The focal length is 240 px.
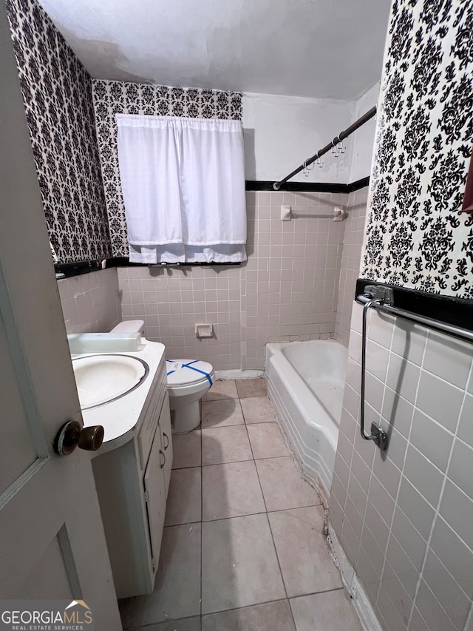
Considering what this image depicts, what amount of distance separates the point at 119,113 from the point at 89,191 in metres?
0.60

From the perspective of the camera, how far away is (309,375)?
2172 mm

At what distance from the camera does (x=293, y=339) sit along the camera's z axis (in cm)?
226

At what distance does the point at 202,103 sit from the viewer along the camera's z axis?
171 centimetres

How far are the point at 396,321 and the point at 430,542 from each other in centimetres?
52

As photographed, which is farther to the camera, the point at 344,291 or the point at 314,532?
the point at 344,291

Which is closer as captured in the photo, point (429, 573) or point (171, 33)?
point (429, 573)

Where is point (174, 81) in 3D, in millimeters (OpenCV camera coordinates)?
(-407, -1544, 1604)

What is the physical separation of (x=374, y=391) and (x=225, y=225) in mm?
1503

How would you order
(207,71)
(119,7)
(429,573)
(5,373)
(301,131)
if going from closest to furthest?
(5,373) < (429,573) < (119,7) < (207,71) < (301,131)

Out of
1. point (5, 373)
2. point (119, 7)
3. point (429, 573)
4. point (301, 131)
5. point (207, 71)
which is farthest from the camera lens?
point (301, 131)

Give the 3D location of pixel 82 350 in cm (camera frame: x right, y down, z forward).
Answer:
(-73, 16, 115)

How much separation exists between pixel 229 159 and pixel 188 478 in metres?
2.06

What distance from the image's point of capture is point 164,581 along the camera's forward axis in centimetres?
96

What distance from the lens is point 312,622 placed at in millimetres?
848

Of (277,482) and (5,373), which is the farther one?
(277,482)

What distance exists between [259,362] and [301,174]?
1630 mm

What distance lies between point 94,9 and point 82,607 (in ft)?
6.83

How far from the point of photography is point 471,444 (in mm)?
485

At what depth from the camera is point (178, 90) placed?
1.68m

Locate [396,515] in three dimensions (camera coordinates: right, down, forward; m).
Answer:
(0.44, 0.55, 0.67)

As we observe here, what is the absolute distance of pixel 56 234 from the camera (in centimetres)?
117

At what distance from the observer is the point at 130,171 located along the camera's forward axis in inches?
65.8
